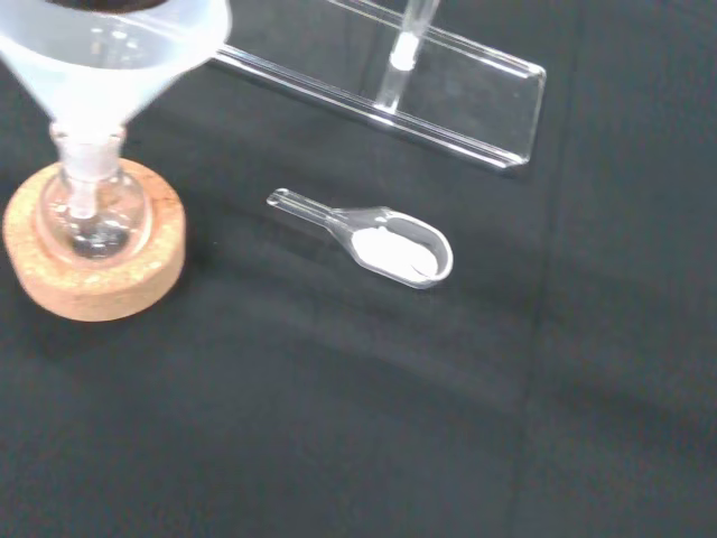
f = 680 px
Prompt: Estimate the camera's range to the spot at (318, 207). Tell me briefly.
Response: Maybe 15.4 inches.

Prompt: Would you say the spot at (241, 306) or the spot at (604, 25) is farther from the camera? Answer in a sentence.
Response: The spot at (604, 25) lies farther out.

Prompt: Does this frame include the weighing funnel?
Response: yes

